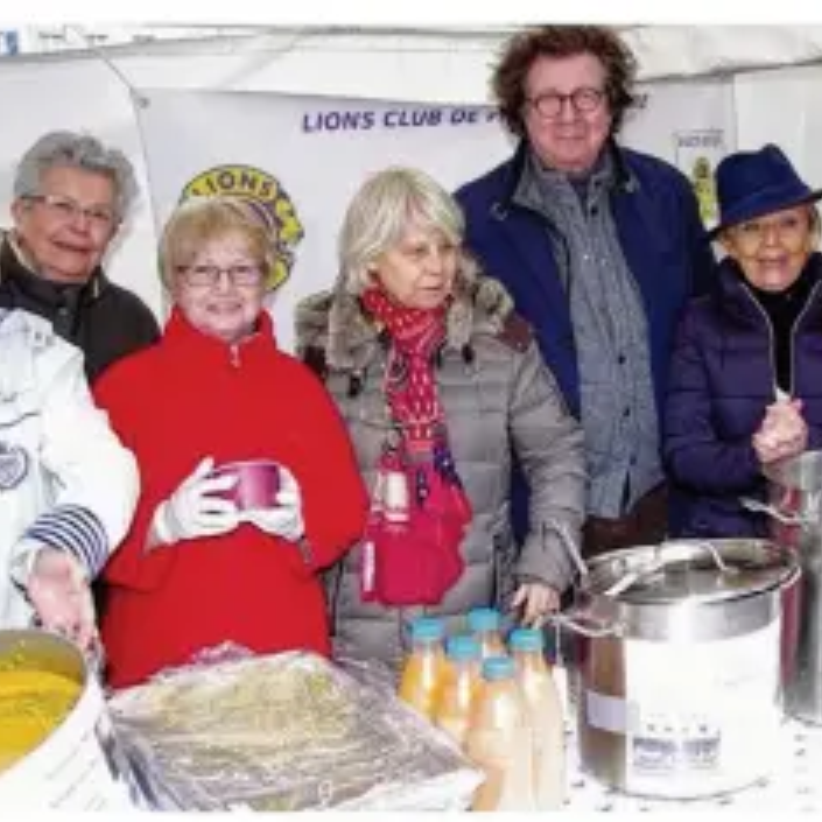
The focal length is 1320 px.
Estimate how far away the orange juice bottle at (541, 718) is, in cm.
129.7
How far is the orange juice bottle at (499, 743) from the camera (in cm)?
126.0
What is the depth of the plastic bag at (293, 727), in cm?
123.3
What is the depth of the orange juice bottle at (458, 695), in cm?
128.3
